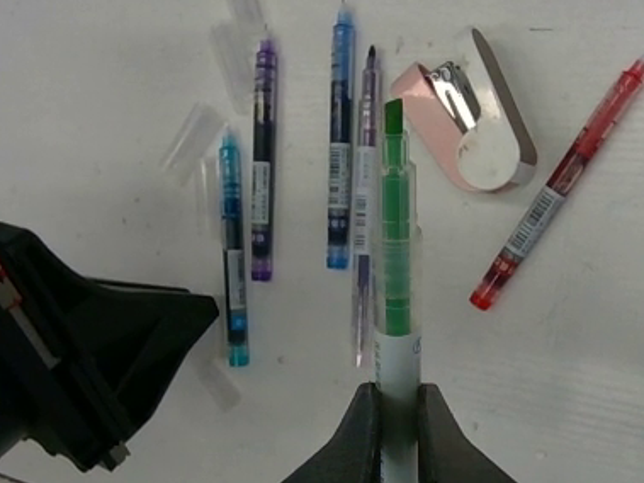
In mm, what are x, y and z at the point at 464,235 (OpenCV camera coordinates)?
(62, -3, 287)

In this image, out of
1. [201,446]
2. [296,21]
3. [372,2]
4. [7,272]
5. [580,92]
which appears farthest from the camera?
[201,446]

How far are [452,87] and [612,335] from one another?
0.118m

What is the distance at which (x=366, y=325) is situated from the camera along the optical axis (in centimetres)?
31.3

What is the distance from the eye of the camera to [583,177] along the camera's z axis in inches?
10.25

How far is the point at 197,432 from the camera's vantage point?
1.207ft

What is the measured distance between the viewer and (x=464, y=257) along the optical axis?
0.287 metres

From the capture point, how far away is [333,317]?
32.2cm

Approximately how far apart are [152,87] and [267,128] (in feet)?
0.270

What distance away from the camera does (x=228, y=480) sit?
14.09 inches

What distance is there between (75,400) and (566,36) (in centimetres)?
23.7

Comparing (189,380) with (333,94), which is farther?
(189,380)

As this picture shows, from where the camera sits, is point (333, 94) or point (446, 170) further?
point (333, 94)

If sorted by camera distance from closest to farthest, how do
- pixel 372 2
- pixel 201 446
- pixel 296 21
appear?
pixel 372 2 < pixel 296 21 < pixel 201 446

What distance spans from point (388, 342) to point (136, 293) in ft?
0.616

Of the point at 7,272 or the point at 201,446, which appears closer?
the point at 7,272

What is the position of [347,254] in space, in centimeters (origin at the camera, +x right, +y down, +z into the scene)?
(1.3, 0.6, 31.5)

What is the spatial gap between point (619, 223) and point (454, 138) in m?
0.074

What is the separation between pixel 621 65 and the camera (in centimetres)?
25.3

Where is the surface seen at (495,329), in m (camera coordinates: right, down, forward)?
(0.075, 0.038, 0.281)

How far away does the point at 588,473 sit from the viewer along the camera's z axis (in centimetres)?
26.0

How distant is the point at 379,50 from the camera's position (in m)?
0.307

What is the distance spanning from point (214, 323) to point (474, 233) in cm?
15.0
